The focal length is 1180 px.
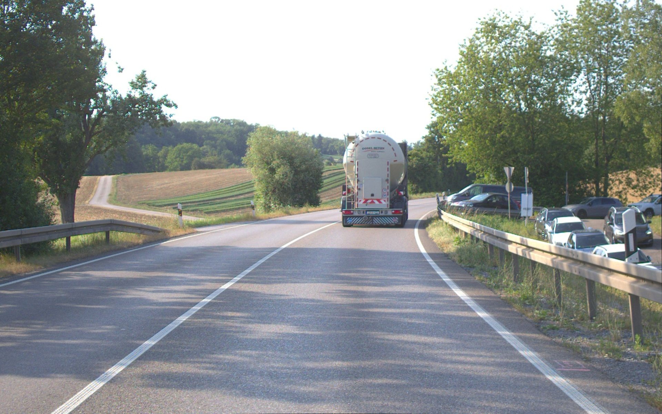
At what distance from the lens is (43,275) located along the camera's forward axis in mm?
20404

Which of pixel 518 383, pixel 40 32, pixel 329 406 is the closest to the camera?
pixel 329 406

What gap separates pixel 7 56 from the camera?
94.7 feet

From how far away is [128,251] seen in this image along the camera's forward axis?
91.5 ft

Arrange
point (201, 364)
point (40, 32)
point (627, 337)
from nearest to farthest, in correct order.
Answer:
1. point (201, 364)
2. point (627, 337)
3. point (40, 32)

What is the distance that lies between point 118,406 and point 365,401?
5.66 feet

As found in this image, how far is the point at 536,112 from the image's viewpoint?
76637mm

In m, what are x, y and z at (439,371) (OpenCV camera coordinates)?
(0.91, 1.39, 9.79)

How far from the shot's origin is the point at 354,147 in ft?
153

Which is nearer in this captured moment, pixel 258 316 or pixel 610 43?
pixel 258 316

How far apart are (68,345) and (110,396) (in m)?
3.07

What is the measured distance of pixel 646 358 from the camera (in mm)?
10912

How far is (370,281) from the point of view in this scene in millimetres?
19089

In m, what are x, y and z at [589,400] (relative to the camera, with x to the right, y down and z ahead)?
(1.88, 1.42, 8.52)

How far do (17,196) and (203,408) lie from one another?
2238cm

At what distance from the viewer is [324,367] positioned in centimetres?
1005

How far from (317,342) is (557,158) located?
69.3 meters

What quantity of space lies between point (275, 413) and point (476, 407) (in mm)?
1415

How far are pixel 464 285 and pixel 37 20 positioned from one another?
15.3m

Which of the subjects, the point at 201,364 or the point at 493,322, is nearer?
the point at 201,364

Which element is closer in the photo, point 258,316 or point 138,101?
point 258,316

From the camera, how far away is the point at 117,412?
26.2ft

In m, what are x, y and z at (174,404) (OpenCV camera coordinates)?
(-1.08, 1.41, 8.28)
